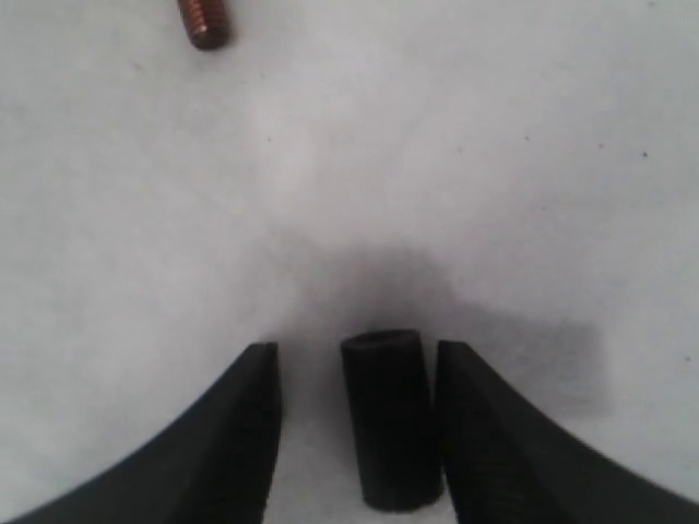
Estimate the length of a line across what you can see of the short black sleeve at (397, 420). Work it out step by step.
Real size ≈ 1.6 cm
Opposite edges: (352, 427), (431, 415)
Size in the image = √((431 − 352)² + (427 − 415)²) = 80 px
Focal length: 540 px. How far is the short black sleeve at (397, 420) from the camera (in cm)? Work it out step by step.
Distance = focal length × real size ÷ size in the image = 540 × 1.6 ÷ 80 = 10.8 cm
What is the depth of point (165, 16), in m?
0.119
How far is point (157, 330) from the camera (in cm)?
11.7
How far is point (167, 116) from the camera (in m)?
0.118
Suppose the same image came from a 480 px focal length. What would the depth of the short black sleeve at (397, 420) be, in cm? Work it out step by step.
Distance = focal length × real size ÷ size in the image = 480 × 1.6 ÷ 80 = 9.6 cm
